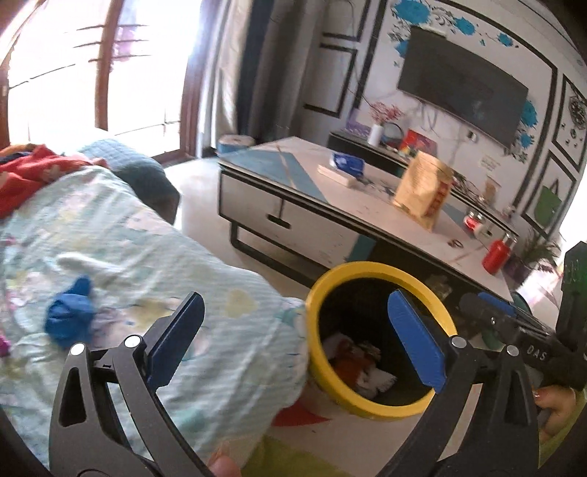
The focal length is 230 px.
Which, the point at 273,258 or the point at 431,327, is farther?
the point at 273,258

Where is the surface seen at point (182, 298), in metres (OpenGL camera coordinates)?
(-0.109, -0.063, -0.196)

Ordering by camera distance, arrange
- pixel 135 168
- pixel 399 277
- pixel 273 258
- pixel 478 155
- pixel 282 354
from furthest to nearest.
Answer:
1. pixel 478 155
2. pixel 273 258
3. pixel 135 168
4. pixel 399 277
5. pixel 282 354

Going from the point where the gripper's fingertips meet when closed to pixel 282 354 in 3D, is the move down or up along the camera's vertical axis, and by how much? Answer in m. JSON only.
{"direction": "down", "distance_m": 0.073}

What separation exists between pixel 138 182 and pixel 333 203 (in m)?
0.66

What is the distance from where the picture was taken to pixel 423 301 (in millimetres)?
354

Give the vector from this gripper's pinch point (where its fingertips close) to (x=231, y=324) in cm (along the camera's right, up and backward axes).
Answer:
(-5.7, -4.8, -6.0)

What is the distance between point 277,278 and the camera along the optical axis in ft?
3.29

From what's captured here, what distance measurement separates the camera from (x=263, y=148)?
3.467 ft

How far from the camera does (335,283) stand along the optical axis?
0.35m

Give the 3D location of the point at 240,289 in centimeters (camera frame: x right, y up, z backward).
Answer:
(-5.5, -5.7, -22.5)

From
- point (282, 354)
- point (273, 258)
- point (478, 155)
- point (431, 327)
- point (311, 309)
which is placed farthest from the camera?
point (478, 155)

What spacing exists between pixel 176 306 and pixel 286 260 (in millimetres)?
871

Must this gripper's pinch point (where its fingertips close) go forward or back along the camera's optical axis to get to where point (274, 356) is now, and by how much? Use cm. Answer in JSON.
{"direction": "forward", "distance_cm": 4.6}

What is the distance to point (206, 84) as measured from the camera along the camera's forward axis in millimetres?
1472

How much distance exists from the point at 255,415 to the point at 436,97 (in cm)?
230.6

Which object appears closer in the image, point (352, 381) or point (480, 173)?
point (352, 381)

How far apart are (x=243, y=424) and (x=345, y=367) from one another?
33.3cm

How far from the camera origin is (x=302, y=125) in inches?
91.16

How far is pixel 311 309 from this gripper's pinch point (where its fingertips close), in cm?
17.2

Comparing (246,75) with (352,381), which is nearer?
(352,381)

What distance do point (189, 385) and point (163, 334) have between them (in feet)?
0.35

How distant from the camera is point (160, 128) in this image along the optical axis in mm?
1521

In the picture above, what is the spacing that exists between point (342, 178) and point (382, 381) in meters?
0.73

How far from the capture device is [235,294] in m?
0.22

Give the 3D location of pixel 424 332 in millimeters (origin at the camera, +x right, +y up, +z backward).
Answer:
(52, -39, -73)

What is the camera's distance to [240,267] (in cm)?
101.2
